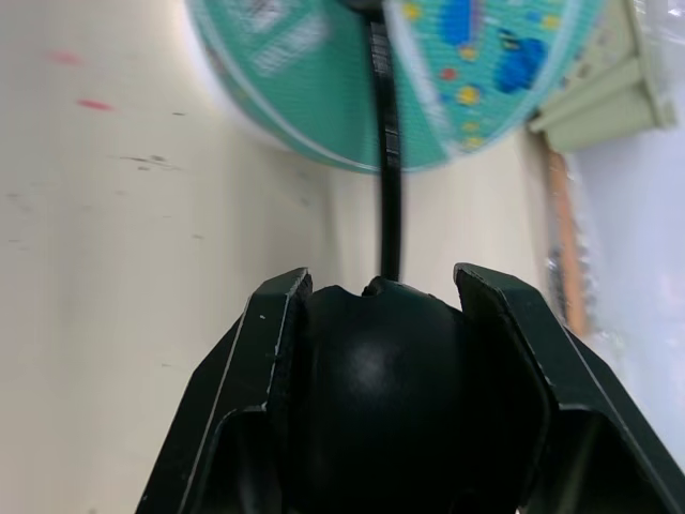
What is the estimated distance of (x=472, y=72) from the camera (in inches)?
6.30

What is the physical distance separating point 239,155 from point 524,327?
0.618 ft

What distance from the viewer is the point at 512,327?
0.225 feet

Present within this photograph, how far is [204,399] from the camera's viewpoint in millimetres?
60

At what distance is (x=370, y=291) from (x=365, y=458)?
0.109 feet

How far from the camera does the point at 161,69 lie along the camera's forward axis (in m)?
0.196

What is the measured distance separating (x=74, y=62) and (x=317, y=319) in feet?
0.540

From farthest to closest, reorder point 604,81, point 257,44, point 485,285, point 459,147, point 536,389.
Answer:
point 604,81, point 459,147, point 257,44, point 485,285, point 536,389

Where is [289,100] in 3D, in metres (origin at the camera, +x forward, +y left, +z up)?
(0.162, 0.020, 0.059)

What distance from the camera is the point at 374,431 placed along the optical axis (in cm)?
6.5

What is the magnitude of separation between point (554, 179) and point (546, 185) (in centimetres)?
2.4

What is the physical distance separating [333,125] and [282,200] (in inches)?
3.06

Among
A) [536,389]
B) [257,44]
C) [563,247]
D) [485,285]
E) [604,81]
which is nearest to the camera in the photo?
[536,389]

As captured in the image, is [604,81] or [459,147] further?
[604,81]

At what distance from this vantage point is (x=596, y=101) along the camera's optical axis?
429 millimetres

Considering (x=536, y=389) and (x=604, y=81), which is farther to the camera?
(x=604, y=81)

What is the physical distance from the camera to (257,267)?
0.728ft

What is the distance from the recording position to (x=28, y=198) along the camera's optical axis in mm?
153

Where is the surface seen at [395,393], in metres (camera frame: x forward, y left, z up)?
(0.068, -0.009, -0.023)

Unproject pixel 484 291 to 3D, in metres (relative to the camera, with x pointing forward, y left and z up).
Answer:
(0.081, -0.028, -0.008)

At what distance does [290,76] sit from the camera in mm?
157

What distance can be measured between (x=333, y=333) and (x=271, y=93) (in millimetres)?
116

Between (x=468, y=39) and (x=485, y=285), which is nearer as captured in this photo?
(x=485, y=285)
